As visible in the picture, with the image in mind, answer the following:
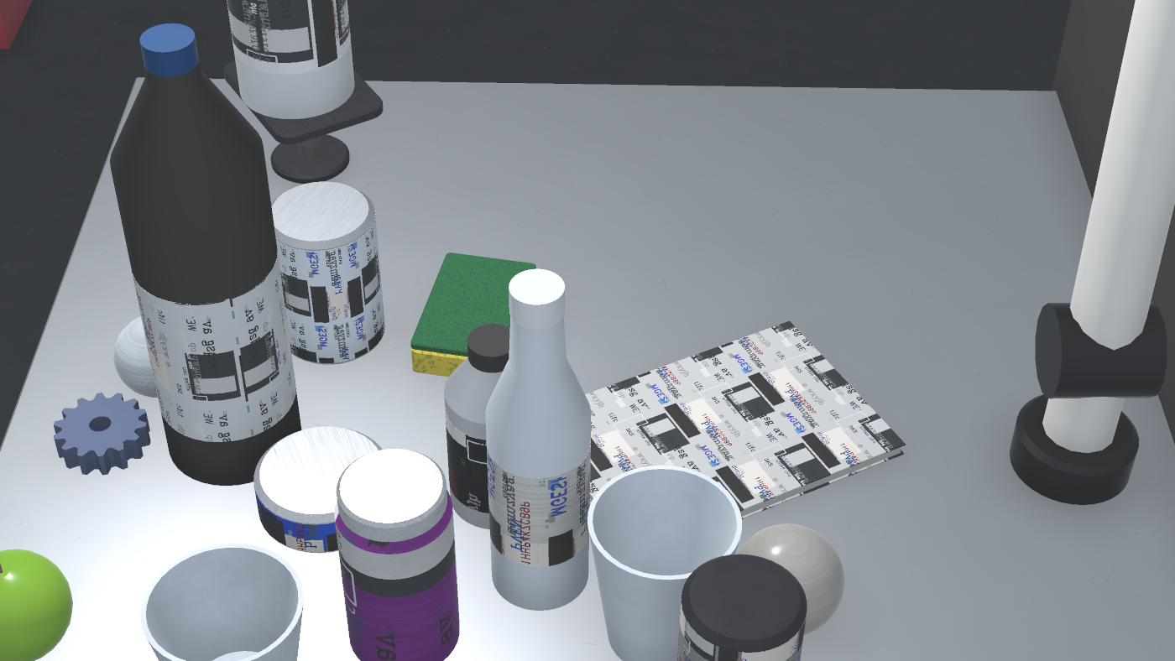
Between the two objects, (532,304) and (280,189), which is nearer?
(532,304)

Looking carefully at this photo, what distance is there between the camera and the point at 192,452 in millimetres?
1138

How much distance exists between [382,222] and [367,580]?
44.3 centimetres

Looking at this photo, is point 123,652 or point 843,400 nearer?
point 123,652

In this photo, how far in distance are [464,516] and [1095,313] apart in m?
0.41

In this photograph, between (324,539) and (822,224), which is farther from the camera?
(822,224)

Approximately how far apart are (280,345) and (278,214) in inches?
4.62

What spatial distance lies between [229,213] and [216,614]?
0.23 m

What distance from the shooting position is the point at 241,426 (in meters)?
1.12

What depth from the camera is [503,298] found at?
1253mm

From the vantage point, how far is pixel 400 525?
95.3cm

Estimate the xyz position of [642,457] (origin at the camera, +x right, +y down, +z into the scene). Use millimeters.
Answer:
(36, 83, 1162)

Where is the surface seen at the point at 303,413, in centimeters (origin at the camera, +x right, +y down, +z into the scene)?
(-19.3, 5.7, 120.3)

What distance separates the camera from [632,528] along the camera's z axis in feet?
3.44

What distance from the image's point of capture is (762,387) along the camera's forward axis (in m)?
1.21

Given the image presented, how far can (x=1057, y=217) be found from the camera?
1.38m

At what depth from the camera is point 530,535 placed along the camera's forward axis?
103.2 cm
